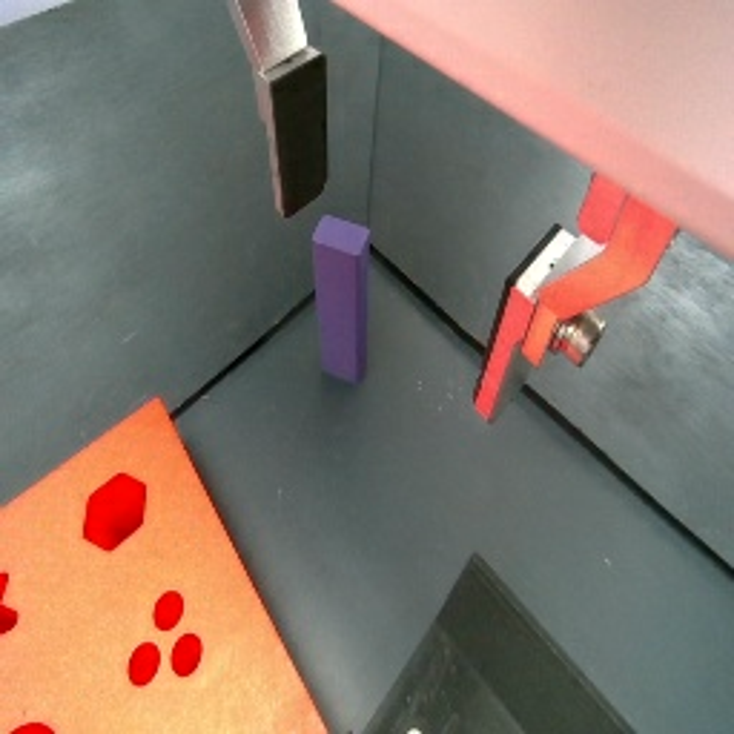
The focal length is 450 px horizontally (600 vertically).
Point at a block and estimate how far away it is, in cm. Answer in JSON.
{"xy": [339, 248], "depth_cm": 27.5}
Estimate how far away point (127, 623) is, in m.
0.222
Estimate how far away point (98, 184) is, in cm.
30.1
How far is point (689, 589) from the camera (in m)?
0.282
